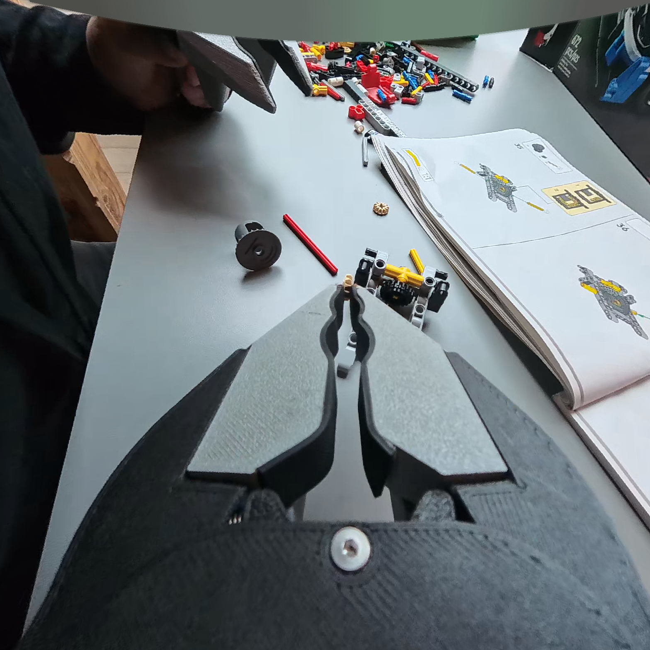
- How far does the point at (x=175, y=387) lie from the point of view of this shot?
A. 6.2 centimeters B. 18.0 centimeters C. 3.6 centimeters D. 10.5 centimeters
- B
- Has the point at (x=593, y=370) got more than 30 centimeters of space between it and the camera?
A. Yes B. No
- B
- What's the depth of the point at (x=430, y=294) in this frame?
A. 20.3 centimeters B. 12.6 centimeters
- A
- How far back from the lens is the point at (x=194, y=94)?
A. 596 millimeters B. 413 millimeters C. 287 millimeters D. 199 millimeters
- C
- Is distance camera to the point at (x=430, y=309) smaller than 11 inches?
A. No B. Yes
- B
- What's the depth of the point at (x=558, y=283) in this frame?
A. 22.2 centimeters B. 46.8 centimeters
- A
